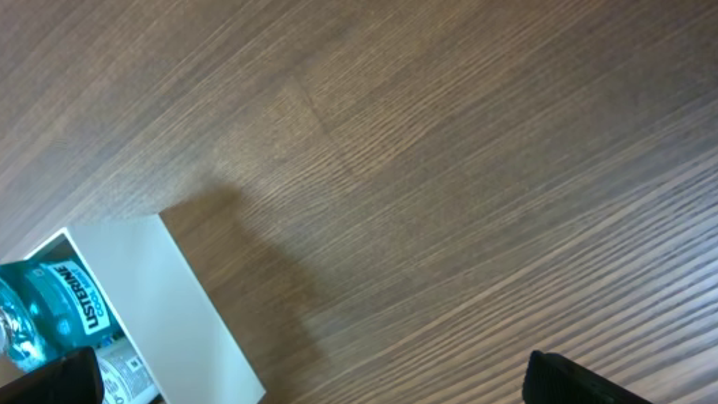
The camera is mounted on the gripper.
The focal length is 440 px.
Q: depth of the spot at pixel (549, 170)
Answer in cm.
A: 32 centimetres, roughly.
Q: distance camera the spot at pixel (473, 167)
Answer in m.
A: Around 0.33 metres.
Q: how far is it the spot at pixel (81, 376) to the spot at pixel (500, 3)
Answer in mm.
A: About 332 millimetres apart.
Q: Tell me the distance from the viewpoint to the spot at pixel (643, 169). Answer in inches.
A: Approximately 12 inches.
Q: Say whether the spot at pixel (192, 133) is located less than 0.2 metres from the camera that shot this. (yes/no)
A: no
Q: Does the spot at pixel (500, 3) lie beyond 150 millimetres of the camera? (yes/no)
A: yes
